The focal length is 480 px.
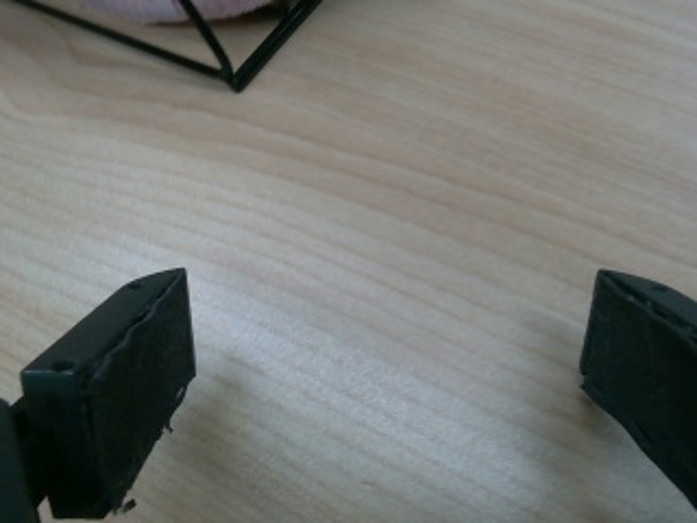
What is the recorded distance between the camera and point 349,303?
0.113 m

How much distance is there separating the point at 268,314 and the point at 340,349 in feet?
0.063

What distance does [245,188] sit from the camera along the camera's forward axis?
13.0 cm

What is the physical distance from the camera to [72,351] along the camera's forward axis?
61 mm

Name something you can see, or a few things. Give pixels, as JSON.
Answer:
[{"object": "pink hat", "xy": [155, 11]}, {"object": "wire rack", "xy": [236, 81]}]

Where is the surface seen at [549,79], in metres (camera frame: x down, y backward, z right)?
(-0.056, -0.145, 0.062)

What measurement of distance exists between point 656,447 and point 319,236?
8.2 cm

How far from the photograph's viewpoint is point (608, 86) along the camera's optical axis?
14.2 cm

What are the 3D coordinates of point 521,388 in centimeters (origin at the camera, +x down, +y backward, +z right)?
(2.7, -10.2, 3.7)

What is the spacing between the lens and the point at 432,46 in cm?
15.4

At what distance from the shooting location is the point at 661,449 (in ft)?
0.232

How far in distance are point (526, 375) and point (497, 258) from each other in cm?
2.9

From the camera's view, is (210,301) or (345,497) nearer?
(345,497)

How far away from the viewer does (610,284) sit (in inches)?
3.12

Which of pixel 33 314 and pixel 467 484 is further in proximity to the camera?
pixel 33 314

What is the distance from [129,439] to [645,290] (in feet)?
0.268

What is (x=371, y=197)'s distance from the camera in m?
0.127

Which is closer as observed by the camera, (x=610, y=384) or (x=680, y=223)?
(x=610, y=384)
